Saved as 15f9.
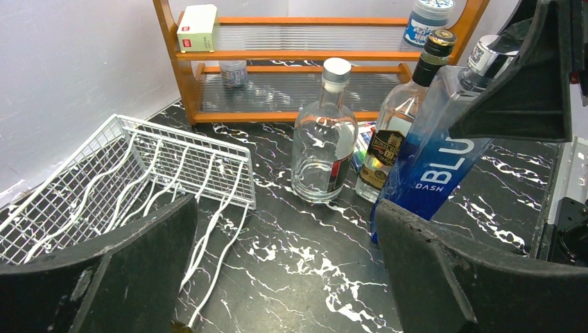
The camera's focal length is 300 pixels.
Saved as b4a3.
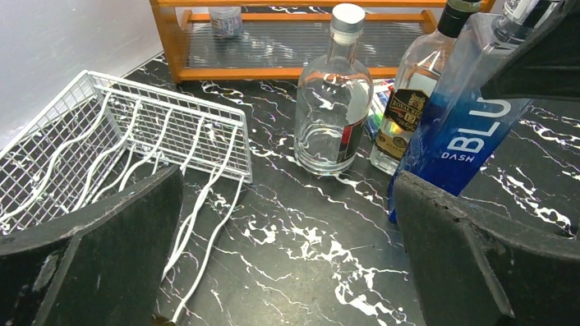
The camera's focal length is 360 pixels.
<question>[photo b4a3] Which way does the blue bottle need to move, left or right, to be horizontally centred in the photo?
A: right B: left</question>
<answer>B</answer>
